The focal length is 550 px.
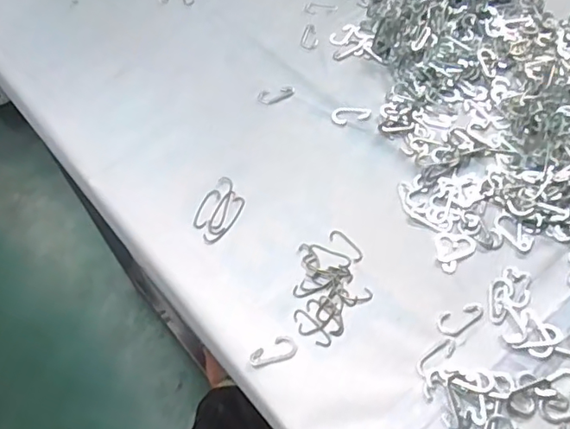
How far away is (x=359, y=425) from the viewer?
1.243 feet

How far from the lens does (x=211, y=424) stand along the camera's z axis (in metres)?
0.87

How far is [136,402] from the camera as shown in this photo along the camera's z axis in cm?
122.9

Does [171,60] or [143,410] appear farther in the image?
[143,410]

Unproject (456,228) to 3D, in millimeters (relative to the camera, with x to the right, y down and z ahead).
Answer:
(144, 12, 461)

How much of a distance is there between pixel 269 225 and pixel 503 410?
0.745 feet

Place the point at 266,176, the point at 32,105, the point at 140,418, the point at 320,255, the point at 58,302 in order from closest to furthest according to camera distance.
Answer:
the point at 320,255 < the point at 266,176 < the point at 32,105 < the point at 140,418 < the point at 58,302

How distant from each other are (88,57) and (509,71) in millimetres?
454

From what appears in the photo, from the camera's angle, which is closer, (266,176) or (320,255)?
(320,255)

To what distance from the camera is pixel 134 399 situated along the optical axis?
1.23m

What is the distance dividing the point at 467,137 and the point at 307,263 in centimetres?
19.5

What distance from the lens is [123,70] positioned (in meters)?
0.60

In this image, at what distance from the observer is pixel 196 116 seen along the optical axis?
1.813 feet

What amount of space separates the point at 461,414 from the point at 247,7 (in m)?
0.50

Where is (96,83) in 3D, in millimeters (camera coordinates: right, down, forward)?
(-202, -140, 588)

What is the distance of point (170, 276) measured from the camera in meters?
0.45

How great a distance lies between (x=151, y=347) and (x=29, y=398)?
12.10 inches

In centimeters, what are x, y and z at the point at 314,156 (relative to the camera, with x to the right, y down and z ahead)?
(2.8, -5.5, 51.7)

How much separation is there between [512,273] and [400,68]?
0.807 ft

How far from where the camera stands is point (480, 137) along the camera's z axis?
512 mm

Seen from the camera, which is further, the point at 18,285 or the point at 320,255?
the point at 18,285

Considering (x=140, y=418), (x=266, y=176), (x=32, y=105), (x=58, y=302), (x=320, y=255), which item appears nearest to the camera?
(x=320, y=255)

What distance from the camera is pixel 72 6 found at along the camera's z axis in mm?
676
